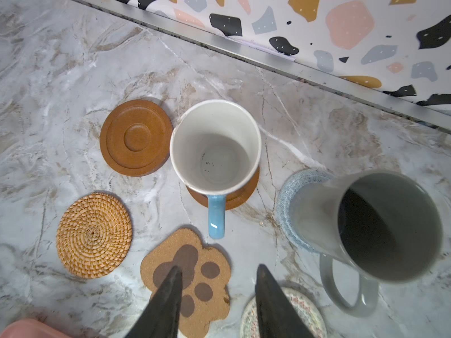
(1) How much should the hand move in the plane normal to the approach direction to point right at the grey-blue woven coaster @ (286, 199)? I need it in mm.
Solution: 91mm right, 65mm down
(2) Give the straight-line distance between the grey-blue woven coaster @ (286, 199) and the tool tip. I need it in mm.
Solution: 190mm
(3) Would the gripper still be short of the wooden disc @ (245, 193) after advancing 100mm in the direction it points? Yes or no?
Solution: yes
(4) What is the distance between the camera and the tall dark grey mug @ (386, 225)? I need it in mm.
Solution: 177mm
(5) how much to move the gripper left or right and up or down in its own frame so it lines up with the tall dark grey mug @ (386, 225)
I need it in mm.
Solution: 154mm right, 36mm down
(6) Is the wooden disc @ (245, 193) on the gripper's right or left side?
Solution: right
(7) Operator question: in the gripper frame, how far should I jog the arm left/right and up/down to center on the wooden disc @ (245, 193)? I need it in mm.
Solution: 35mm right, 57mm down
